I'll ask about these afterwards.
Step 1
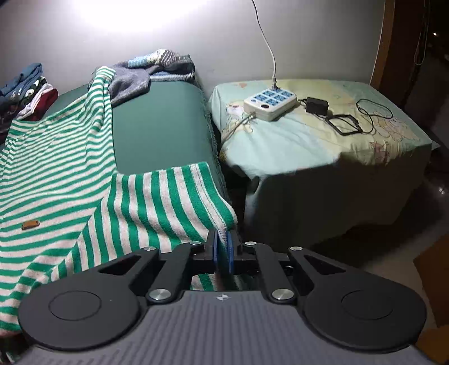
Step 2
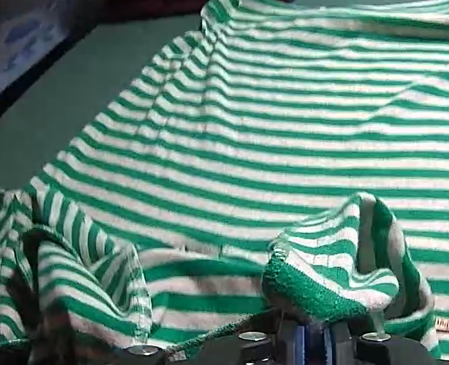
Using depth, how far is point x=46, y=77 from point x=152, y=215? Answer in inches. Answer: 14
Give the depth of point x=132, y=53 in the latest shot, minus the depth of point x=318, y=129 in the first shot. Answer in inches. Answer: 4
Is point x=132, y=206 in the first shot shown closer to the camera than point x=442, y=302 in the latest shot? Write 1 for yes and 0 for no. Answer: 1
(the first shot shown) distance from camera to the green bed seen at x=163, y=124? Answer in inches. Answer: 13
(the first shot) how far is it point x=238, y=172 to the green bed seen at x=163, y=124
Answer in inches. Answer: 8
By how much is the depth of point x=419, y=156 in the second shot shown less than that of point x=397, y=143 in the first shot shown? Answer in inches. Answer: 5
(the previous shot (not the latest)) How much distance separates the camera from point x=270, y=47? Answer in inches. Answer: 25
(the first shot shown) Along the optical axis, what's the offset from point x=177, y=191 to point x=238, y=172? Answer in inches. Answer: 9
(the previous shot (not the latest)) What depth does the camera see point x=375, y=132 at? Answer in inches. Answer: 20
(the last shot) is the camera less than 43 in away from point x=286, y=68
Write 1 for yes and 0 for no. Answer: 1
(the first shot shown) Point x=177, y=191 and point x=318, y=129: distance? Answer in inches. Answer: 18
